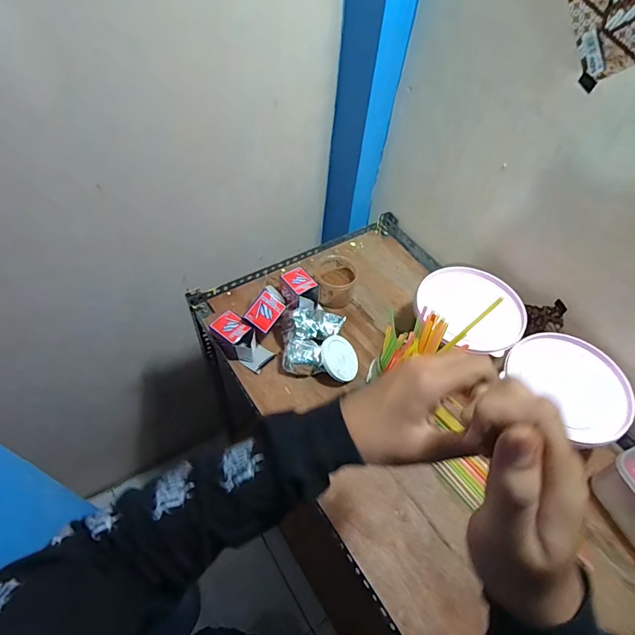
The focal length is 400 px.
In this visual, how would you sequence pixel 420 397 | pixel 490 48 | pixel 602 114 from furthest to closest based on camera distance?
pixel 490 48
pixel 602 114
pixel 420 397

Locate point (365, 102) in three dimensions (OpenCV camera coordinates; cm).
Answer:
(9.4, -41.7, 81.6)

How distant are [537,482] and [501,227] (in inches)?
25.22

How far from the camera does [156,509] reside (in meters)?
0.329

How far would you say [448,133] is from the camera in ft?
2.546

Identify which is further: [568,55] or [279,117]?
[279,117]

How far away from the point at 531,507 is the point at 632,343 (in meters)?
0.600

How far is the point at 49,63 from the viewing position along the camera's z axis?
0.621 m

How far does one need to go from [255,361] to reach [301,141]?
0.496 m

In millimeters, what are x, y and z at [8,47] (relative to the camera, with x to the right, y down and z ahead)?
(-429, -373, 580)

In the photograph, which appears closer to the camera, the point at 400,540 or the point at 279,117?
the point at 400,540

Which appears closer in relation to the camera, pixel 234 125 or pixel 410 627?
pixel 410 627

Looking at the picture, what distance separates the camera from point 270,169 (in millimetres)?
897

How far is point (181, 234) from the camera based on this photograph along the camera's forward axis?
91.4 centimetres

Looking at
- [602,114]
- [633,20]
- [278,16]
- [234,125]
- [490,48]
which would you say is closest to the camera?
[633,20]

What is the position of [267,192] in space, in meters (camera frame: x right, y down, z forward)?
(-0.113, -0.281, 0.932)

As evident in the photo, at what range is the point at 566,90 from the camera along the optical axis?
58.5 centimetres

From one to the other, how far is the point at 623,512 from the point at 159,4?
41.67 inches

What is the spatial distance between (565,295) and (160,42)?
79.4cm

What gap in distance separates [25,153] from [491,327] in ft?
2.712

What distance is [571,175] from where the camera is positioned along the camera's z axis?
0.617 meters

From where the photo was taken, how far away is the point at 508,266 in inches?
29.79

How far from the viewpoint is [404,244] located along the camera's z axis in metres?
0.970
